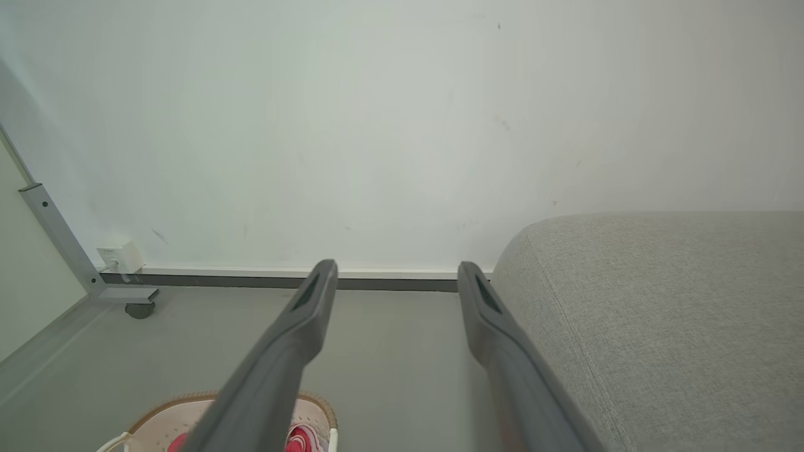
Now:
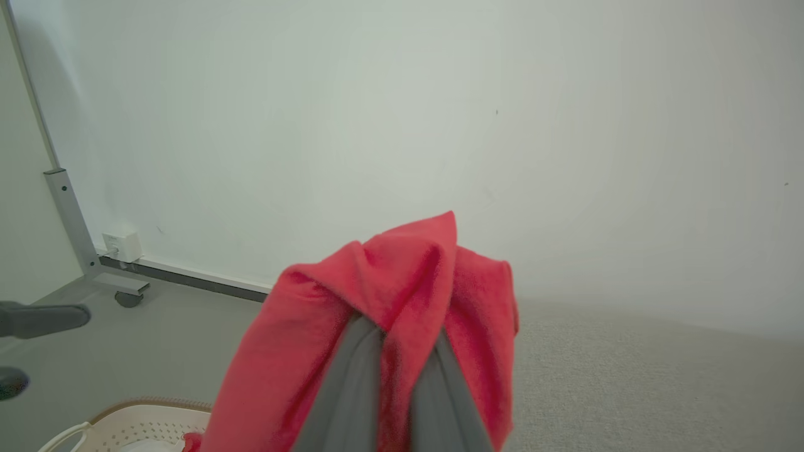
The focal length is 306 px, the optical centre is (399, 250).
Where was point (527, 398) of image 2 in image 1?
[610, 301]
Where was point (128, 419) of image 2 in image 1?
[170, 422]
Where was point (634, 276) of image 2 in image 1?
[664, 182]
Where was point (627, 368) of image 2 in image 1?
[706, 253]
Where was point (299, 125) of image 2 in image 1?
[283, 83]
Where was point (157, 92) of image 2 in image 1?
[121, 79]
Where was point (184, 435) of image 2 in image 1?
hidden
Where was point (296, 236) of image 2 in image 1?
[301, 210]
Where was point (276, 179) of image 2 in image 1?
[268, 150]
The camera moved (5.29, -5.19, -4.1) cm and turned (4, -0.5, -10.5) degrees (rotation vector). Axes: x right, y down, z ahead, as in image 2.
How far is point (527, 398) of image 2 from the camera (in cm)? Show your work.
In image 1: (610, 301)
Lens distortion: small
Without the rotation = (610, 301) rotated by (-4, 0.5, 10.5) degrees = (603, 363)
Disparity in x = 603 - 527 = 76 px
Pixels from centre = 603 - 399 = 204 px
Depth = (focal length · move right - pixels from centre · move ahead) / disparity = (306 · 5.29 - 204 · (-4.1)) / 76 = (1618.74 - (-836.4)) / 76 = 2455.14 / 76 = 32.3 cm
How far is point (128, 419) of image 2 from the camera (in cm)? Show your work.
In image 1: (170, 422)
Lens distortion: too large to triangulate
Depth by eye ≈ 46.3 cm
